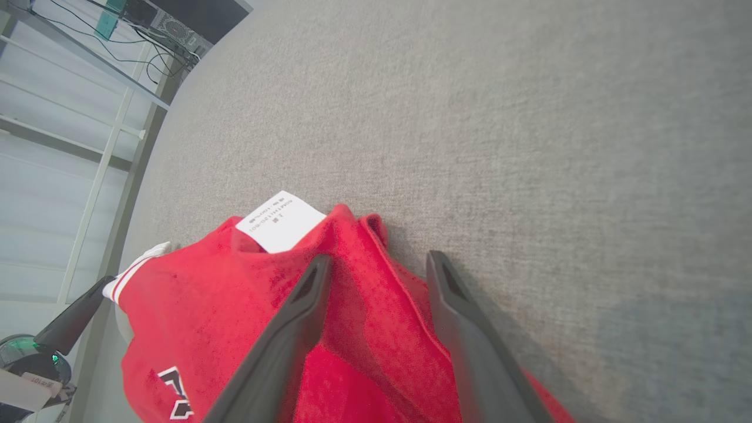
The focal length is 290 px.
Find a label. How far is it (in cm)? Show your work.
Position in the image: (281, 220)
Endpoints: (257, 242), (302, 201)
Apparent span = √((302 − 257)² + (242 − 201)²) = 61 px
True span ≈ 3.1 cm
Distance = focal length × true span ÷ apparent span = 290 × 3.1 ÷ 61 = 14.7 cm
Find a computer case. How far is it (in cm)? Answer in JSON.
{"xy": [170, 26], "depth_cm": 115.0}
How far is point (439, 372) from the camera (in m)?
0.092
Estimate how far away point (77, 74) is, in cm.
172.0
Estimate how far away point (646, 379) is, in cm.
6.6
